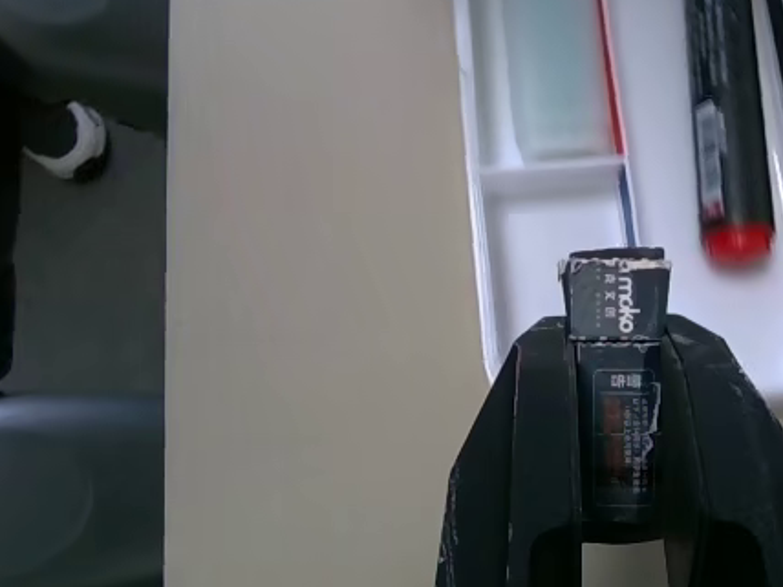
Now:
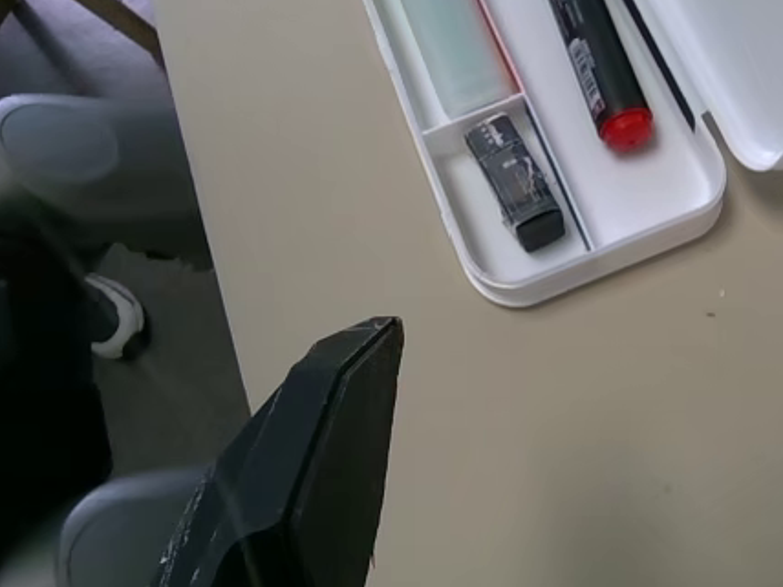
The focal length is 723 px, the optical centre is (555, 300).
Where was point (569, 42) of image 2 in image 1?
[699, 103]
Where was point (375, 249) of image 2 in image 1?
[382, 292]
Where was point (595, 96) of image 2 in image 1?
[714, 191]
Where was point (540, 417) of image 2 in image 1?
hidden
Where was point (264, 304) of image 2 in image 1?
[222, 319]
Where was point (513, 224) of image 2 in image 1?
hidden
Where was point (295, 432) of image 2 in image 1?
on the gripper
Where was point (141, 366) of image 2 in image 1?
[89, 192]
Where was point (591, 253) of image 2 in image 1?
hidden
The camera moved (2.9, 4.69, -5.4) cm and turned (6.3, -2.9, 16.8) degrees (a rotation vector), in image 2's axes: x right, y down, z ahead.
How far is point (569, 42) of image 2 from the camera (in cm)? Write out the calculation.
In image 1: (699, 103)
Lens distortion: small
With the camera's turn undone = (699, 103) rotated by (-6.3, 2.9, -16.8) degrees = (682, 146)
Shift in x = 682 - 569 = 113 px
Pixels from centre = 682 - 555 = 127 px
Depth = (focal length * move right - pixels from centre * move ahead) / shift = (723 * 2.9 - 127 * (-5.4)) / 113 = (2096.7 - (-685.8)) / 113 = 2782.5 / 113 = 24.6 cm
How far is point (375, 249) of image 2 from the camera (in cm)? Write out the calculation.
In image 1: (382, 292)
Lens distortion: small
With the camera's turn undone = (382, 292) rotated by (-6.3, 2.9, -16.8) degrees = (435, 415)
Shift in y = 415 - 249 = 166 px
Pixels from centre = 415 - 300 = 115 px
Depth = (focal length * move down - pixels from centre * move ahead) / shift = (723 * 4.69 - 115 * (-5.4)) / 166 = (3390.87 - (-621)) / 166 = 4011.87 / 166 = 24.2 cm
